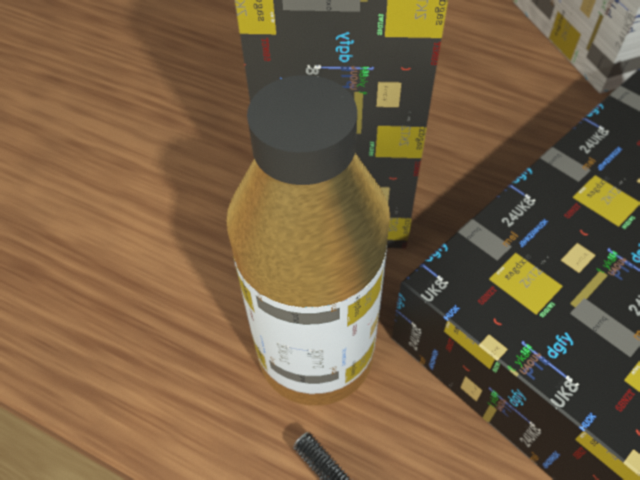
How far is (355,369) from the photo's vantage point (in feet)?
0.84

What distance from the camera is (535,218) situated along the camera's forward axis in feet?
0.87

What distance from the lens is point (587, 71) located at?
0.39m

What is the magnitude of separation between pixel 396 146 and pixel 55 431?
19.4 cm

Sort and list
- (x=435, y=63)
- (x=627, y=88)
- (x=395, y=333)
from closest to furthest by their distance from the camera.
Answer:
1. (x=435, y=63)
2. (x=395, y=333)
3. (x=627, y=88)

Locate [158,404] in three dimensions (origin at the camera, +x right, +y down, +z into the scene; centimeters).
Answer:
(-7.2, 7.4, 27.6)

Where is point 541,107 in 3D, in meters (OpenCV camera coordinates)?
(0.137, -0.082, 0.381)

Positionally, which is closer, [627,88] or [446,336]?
[446,336]

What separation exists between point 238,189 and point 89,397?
14.1cm

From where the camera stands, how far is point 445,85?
394mm

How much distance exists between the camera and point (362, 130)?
0.832 feet

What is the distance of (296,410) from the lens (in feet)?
0.90

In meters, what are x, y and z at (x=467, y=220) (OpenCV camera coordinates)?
(0.079, -0.010, 0.332)

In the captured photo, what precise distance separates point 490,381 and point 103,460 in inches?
6.52

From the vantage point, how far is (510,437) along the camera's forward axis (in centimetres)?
25.9

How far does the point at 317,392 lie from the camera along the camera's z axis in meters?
0.26

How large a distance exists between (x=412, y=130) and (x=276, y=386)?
125mm

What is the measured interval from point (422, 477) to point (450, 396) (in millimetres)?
38

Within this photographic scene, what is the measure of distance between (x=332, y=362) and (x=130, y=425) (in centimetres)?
10.0

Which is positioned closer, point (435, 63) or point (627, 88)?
point (435, 63)

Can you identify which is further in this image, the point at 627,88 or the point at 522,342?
the point at 627,88

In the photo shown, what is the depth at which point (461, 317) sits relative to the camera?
23.9cm

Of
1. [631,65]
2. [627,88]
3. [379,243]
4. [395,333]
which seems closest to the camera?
[379,243]
